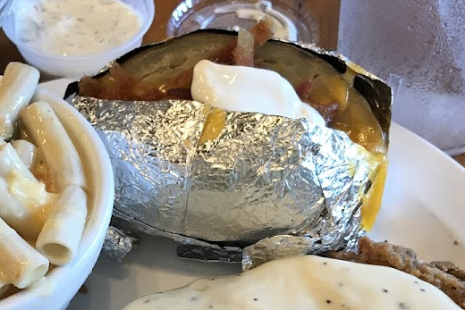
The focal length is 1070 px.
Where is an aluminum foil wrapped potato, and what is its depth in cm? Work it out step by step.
Position in the image: (241, 149)
Edge pixels: (67, 98), (383, 169)
Size in pixels = sqrt((383 - 67)^2 + (169 - 98)^2) = 324 px
Actual size ≈ 11.4 cm
Depth = focal length * actual size / size in pixels = 1070 * 11.4 / 324 = 37.6 cm
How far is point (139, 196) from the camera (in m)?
0.380
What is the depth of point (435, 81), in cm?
42.0
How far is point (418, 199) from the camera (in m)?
0.396
